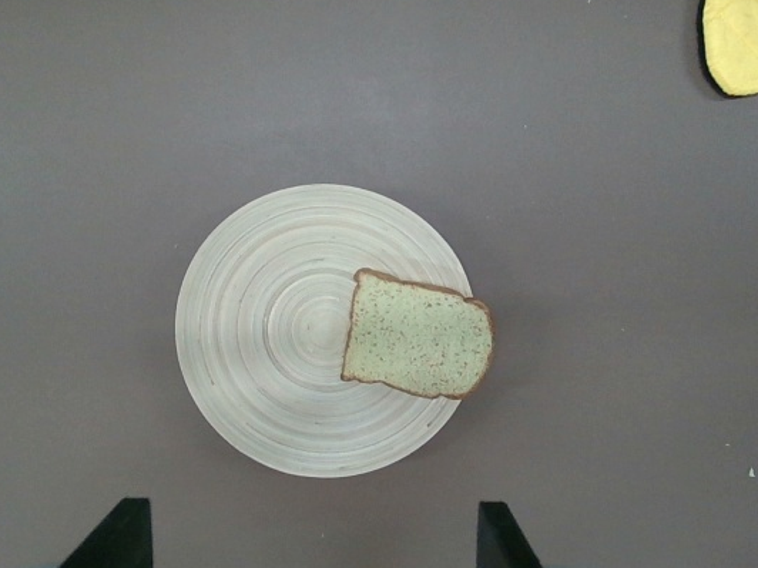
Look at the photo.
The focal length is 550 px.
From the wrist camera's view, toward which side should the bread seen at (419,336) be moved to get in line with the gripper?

left

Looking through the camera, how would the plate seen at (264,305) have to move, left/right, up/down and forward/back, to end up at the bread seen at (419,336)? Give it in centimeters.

right 15.5 cm, then down 3.0 cm, then back 3.2 cm

